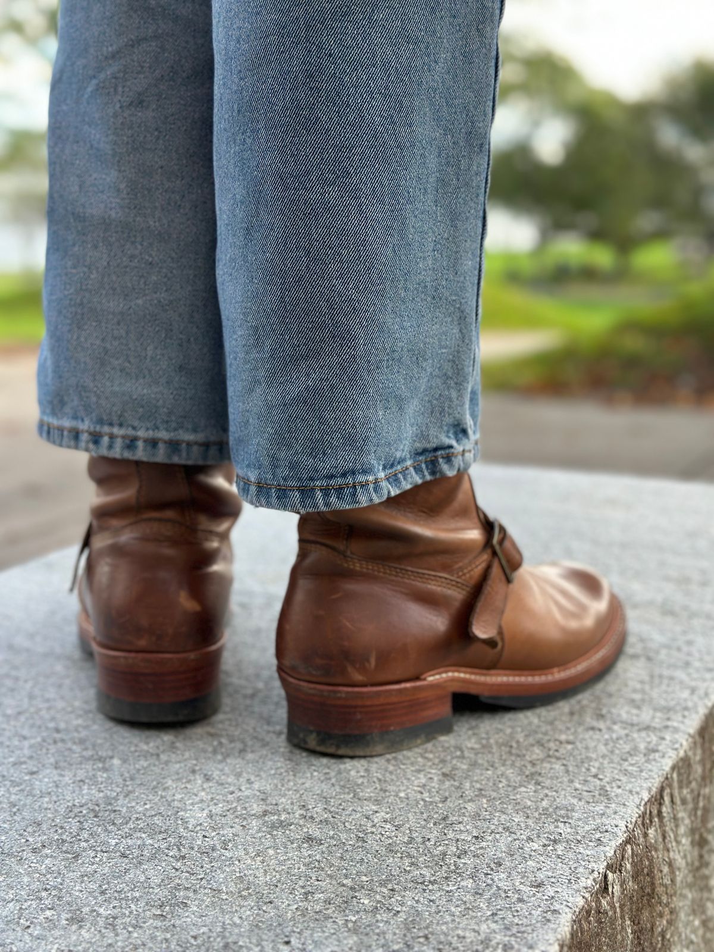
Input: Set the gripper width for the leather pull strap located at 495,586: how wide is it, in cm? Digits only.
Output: 1.9
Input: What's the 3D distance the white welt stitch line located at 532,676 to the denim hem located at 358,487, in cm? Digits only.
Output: 24.4
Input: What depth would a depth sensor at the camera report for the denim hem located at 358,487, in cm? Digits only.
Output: 90.2
